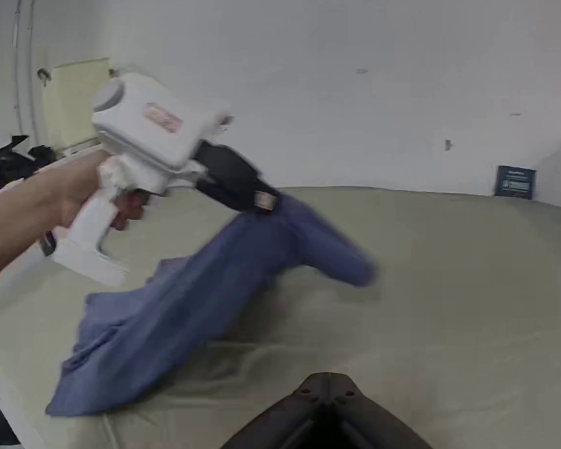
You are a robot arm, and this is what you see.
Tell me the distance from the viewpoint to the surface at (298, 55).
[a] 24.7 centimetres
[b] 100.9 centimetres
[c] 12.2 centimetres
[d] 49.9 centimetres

b

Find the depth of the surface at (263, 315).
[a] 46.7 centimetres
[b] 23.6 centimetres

a

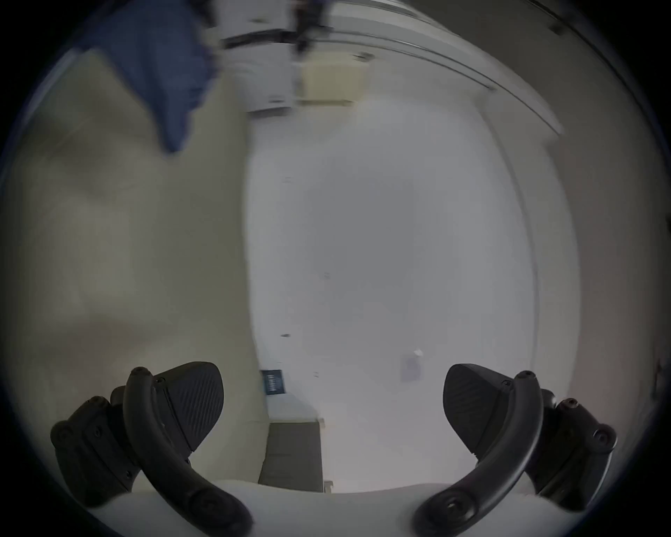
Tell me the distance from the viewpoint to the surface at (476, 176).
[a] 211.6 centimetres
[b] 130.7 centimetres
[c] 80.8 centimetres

b

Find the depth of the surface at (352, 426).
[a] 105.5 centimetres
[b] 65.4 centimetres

a

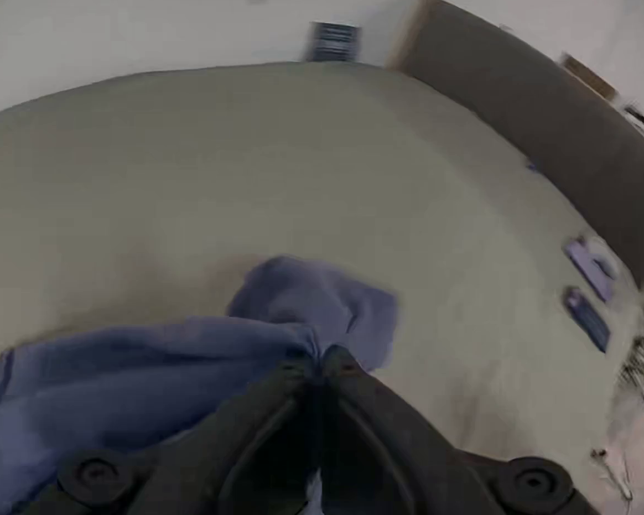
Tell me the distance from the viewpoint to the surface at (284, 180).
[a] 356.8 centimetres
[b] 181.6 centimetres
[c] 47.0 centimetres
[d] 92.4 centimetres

c

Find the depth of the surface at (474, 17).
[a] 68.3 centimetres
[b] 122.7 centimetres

a

